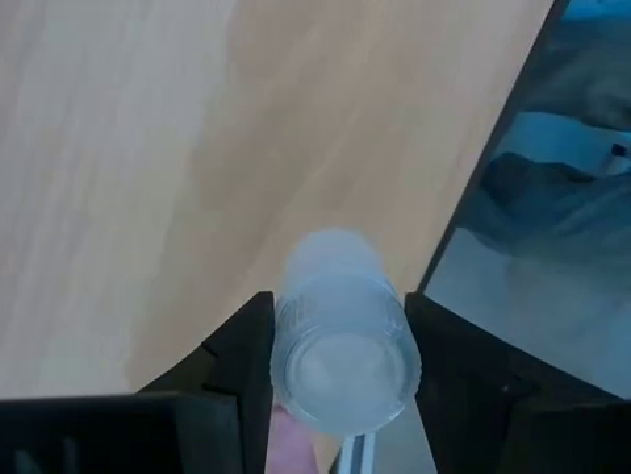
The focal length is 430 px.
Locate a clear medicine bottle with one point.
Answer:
(341, 335)

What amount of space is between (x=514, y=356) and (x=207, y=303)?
0.13 metres

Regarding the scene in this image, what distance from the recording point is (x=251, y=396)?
0.07m

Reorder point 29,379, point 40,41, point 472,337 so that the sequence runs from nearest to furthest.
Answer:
point 472,337, point 40,41, point 29,379

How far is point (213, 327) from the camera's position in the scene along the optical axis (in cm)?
17.4

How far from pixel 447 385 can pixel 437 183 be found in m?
0.10

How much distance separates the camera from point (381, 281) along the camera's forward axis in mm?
109

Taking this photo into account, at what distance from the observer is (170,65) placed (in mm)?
146

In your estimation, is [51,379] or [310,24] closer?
[310,24]

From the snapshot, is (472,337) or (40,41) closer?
(472,337)

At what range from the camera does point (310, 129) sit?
0.16 meters

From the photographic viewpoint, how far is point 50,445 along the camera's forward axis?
0.04m

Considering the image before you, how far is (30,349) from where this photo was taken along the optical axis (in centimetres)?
16.8

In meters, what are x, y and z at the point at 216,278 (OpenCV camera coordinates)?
(-0.040, 0.017, 0.169)

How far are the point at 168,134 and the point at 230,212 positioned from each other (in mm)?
36

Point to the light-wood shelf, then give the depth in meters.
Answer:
(76, 173), 0.152 meters

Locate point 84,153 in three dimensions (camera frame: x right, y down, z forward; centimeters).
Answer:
(-8.3, -3.0, 15.0)

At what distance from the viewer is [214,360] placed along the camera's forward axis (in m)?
0.07
